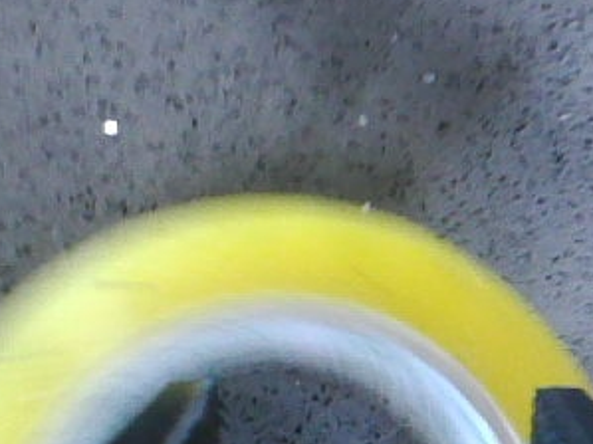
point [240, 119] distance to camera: 8.0in
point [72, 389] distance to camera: 5.9in
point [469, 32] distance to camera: 8.5in
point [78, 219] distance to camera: 7.6in
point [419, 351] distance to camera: 6.2in
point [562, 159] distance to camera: 8.3in
